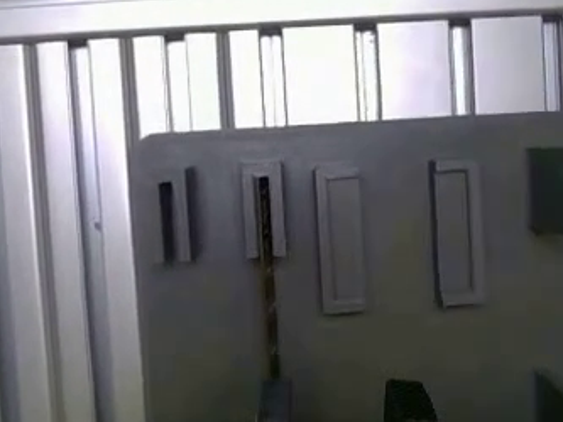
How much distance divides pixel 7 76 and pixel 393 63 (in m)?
0.159

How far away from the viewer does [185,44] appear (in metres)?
0.275

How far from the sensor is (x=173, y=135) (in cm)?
26.7

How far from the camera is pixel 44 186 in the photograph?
0.907 feet

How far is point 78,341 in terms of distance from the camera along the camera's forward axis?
0.919 feet

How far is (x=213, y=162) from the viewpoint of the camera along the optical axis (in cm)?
26.6

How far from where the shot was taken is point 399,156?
269mm

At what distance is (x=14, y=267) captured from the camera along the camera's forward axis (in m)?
0.277

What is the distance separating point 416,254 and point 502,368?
0.198 feet

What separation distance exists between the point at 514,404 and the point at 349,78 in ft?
0.498

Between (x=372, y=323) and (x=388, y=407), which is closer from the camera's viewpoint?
(x=388, y=407)

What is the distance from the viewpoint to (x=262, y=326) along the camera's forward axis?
0.895ft

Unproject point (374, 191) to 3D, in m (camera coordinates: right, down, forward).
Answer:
(0.037, -0.008, 0.269)

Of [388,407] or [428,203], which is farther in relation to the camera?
[428,203]

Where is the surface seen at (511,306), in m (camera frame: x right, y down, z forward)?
(0.094, 0.039, 0.274)

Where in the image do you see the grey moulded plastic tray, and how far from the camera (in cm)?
(504, 363), 27.6 cm

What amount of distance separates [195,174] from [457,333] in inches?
4.91
